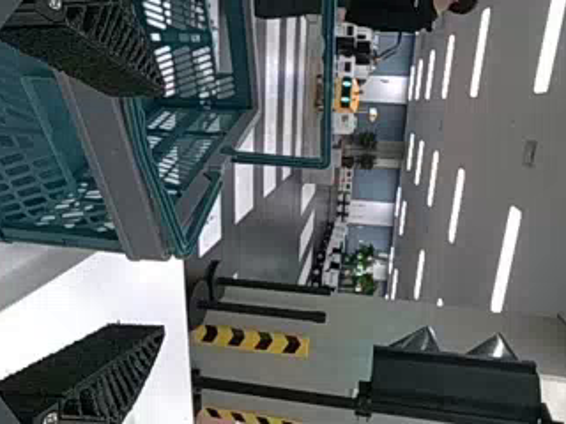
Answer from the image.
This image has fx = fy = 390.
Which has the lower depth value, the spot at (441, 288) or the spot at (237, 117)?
spot at (237, 117)
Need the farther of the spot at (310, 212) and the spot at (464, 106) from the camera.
spot at (310, 212)
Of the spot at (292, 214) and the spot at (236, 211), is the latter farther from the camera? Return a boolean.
False
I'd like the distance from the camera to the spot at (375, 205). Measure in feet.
41.2
